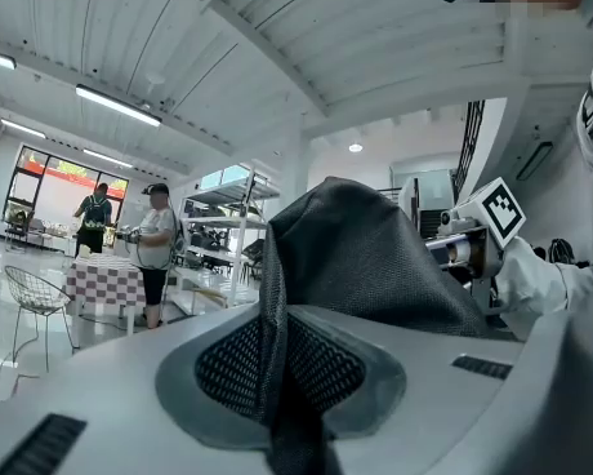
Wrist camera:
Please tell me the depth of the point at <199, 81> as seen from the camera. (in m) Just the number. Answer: 1.61
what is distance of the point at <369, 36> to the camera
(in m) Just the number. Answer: 1.05
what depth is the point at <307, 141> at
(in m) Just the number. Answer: 2.22
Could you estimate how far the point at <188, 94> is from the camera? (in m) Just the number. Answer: 1.81
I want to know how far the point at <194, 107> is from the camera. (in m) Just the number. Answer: 2.06
